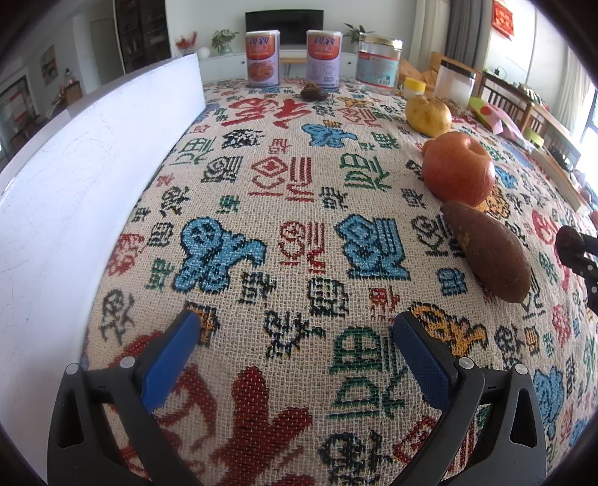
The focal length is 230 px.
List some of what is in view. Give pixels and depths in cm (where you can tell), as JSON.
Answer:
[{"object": "yellow pear", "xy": [428, 114], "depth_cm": 22.0}, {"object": "white box", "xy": [67, 187]}, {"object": "glass jar", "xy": [377, 62]}, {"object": "clear container", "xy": [454, 84]}, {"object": "red apple", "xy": [458, 168], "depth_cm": 13.7}, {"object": "small yellow-lidded pot", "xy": [413, 87], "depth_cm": 33.8}]

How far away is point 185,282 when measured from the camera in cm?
12.4

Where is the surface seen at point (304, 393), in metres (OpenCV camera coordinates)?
(0.004, 0.067, 0.091)

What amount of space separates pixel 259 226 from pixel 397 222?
96 mm

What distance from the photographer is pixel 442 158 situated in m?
0.145

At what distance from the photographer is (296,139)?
0.728 ft

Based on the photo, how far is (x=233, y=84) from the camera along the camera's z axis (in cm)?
39.5

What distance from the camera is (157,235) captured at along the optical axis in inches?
5.70

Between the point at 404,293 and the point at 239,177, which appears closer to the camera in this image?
the point at 404,293

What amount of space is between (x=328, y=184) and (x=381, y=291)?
95 mm

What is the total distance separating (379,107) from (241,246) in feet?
1.062

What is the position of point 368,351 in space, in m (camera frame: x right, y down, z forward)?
(0.036, 0.052, 0.102)

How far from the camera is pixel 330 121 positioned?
254 mm

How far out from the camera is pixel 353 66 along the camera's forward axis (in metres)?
1.951

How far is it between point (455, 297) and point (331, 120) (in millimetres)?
241

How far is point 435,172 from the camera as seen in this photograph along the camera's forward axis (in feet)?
0.509

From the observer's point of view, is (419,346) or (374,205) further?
(374,205)

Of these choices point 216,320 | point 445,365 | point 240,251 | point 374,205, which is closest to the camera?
point 445,365
